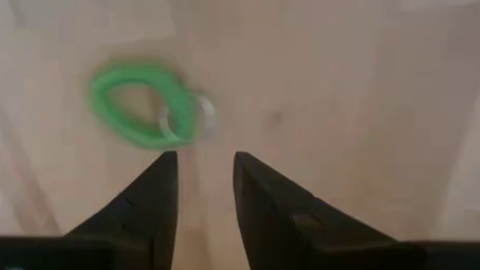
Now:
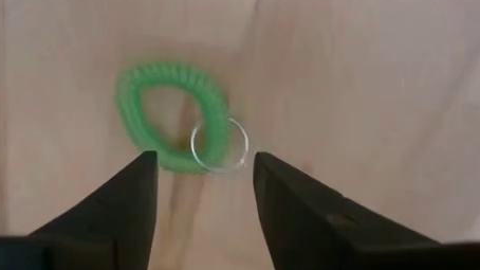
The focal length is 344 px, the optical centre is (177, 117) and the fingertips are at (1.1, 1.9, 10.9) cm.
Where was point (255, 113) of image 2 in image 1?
[210, 80]
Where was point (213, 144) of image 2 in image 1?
[182, 122]
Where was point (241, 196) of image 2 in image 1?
[226, 155]
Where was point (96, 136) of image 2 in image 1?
[91, 138]
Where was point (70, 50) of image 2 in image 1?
[42, 76]
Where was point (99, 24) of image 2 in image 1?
[55, 49]
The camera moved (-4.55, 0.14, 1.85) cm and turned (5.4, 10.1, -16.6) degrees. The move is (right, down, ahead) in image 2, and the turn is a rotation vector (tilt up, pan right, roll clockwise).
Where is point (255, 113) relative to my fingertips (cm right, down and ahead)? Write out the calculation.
In image 1: (210, 80)
Lens distortion: small
With the camera's turn undone = (210, 80) rotated by (-5.4, -10.1, 16.6) degrees = (154, 114)
Parallax in x = 154 − 255 = -101 px
Pixels from centre = 154 − 177 = -23 px
Depth = (focal length × move right − pixels from centre × move ahead) ÷ parallax = (344 × (-4.55) − (-23) × 1.85) ÷ (-101) = (-1565.2 − (-42.55)) ÷ (-101) = -1522.65 ÷ (-101) = 15.1 cm
Right of the camera = (x − centre x) × depth ÷ focal length = (255 − 177) × 15.1 ÷ 344 = 3.4 cm
Down from the camera = (y − centre y) × depth ÷ focal length = (113 − 117) × 15.1 ÷ 344 = -0.2 cm
From the fingertips = (right, down, depth) − fingertips = (3.4, -0.2, 15.1) − (1.1, 1.9, 10.9) = (2.3, -2.1, 4.2) cm
Is that point where the fingertips would close? no
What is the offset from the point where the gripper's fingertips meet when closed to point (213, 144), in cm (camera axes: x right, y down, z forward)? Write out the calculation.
In image 1: (182, 122)
Lens distortion: small
With the camera's turn undone = (182, 122) rotated by (-5.4, -10.1, 16.6) degrees = (115, 147)
Parallax in x = 115 − 213 = -98 px
Pixels from centre = 115 − 177 = -62 px
Depth = (focal length × move right − pixels from centre × move ahead) ÷ parallax = (344 × (-4.55) − (-62) × 1.85) ÷ (-98) = (-1565.2 − (-114.7)) ÷ (-98) = -1450.5 ÷ (-98) = 14.8 cm
Right of the camera = (x − centre x) × depth ÷ focal length = (213 − 177) × 14.8 ÷ 344 = 1.5 cm
Down from the camera = (y − centre y) × depth ÷ focal length = (144 − 117) × 14.8 ÷ 344 = 1.2 cm
From the fingertips = (right, down, depth) − fingertips = (1.5, 1.2, 14.8) − (1.1, 1.9, 10.9) = (0.4, -0.7, 3.9) cm
Is that point where the fingertips would close? no
